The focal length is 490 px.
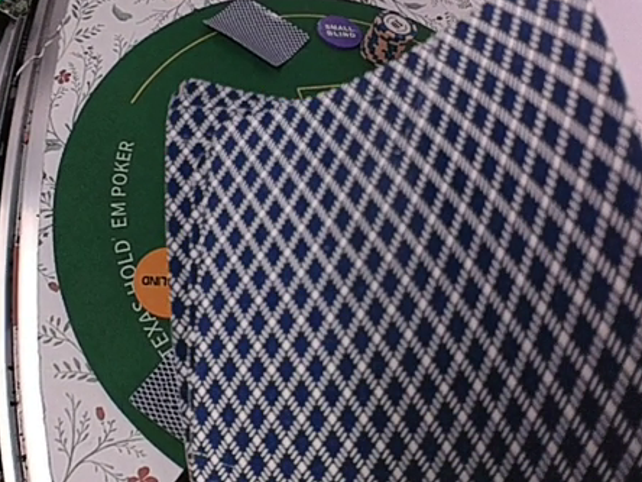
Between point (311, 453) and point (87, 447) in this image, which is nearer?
point (311, 453)

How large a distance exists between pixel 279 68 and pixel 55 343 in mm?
290

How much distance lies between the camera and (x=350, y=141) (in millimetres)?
63

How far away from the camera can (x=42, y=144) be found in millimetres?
328

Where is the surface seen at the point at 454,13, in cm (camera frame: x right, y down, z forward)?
(16.2, -27.3, 53.6)

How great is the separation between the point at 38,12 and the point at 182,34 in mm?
154

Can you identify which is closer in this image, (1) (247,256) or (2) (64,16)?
(1) (247,256)

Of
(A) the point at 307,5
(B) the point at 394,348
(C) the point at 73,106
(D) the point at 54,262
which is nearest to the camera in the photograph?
(B) the point at 394,348

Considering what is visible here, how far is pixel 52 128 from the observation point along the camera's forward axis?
33.4 cm

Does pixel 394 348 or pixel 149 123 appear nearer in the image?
pixel 394 348

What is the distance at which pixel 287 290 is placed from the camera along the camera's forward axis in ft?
0.20

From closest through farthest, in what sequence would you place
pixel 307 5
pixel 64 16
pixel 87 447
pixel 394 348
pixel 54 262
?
pixel 394 348 → pixel 87 447 → pixel 54 262 → pixel 64 16 → pixel 307 5

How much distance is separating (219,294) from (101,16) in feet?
1.42

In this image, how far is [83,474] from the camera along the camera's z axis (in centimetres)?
25.0

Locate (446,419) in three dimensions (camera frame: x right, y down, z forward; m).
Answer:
(0.013, 0.020, 0.050)

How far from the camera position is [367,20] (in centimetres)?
47.8

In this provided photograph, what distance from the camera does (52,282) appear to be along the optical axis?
0.29 m

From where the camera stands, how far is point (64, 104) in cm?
34.5

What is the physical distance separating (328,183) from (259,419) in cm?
3.1

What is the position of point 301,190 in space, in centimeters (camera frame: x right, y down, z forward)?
(-0.3, -0.7, 6.5)

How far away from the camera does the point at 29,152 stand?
32.3 centimetres

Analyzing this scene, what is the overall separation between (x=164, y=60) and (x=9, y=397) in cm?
29.2

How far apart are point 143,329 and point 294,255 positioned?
263 millimetres
